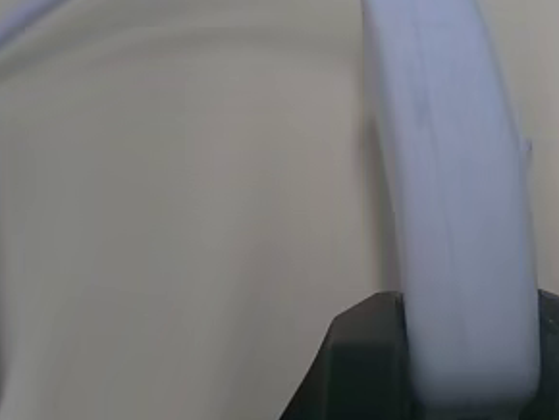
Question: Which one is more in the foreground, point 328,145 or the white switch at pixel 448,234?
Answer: Comparing point 328,145 and the white switch at pixel 448,234, the smaller distance from the camera belongs to the white switch at pixel 448,234.

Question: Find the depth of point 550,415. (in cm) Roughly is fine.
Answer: Point 550,415 has a depth from the camera of 7 centimetres.

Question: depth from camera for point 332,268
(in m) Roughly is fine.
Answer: Relative to the camera, point 332,268 sits at a depth of 0.12 metres.

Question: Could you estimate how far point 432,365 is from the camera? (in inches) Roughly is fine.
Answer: The distance between the lens and point 432,365 is 3 inches.

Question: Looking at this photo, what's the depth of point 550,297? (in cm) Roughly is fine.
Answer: From the lens, point 550,297 is about 8 centimetres away.

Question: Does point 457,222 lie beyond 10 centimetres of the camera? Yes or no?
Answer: No.

